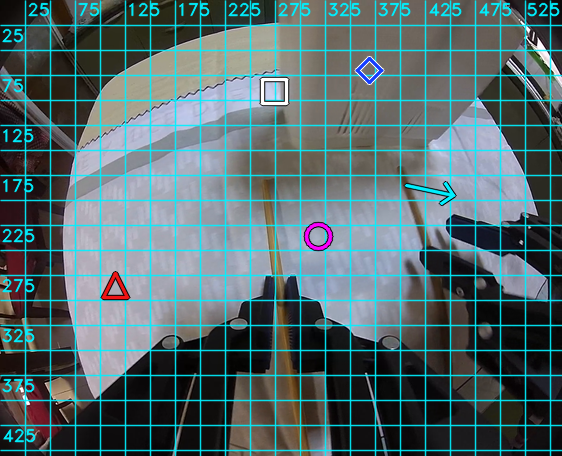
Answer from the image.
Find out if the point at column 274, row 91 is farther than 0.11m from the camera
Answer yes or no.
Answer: Yes
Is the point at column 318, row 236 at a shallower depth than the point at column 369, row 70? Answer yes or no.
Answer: No
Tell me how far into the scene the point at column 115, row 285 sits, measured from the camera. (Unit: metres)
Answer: 0.127
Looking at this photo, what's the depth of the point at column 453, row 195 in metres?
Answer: 0.143
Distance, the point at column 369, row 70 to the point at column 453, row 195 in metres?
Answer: 0.138
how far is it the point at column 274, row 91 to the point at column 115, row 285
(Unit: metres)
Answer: 0.211
